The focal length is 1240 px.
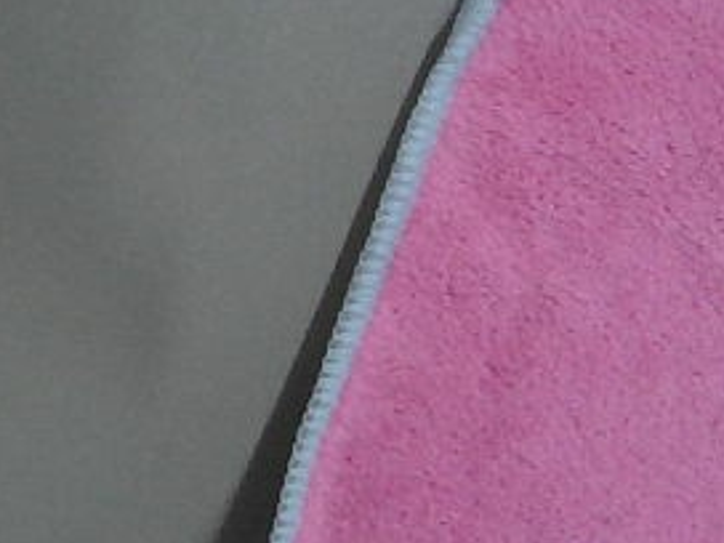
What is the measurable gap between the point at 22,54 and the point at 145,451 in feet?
0.236

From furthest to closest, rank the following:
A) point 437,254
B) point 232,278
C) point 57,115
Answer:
point 437,254 → point 232,278 → point 57,115

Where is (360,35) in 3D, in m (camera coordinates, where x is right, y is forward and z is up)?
(0.000, 0.235, 0.045)

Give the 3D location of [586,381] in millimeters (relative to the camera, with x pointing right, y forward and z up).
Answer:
(45, 267, -22)

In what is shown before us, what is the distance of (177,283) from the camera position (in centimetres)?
21.8

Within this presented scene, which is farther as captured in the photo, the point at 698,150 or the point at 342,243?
the point at 698,150

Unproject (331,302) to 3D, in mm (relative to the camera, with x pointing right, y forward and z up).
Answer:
(-6, 235, -6)

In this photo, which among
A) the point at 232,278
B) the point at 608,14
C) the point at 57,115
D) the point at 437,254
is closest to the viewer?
the point at 57,115

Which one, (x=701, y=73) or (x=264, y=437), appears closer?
(x=264, y=437)

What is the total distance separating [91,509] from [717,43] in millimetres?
170

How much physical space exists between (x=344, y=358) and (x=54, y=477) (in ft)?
0.187

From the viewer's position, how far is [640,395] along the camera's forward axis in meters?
0.275

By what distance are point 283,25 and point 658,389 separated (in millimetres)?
116

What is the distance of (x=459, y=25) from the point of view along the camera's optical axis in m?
0.243

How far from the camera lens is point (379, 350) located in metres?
0.238

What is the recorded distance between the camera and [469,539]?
25.3 centimetres

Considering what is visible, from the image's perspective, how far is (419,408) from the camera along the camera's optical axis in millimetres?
246

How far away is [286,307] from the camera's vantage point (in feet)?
0.754

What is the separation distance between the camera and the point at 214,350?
0.730ft

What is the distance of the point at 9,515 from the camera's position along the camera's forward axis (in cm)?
20.4

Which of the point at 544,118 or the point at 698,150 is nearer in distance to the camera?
the point at 544,118

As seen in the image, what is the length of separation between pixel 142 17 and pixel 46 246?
0.143 feet

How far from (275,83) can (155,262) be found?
0.040 meters
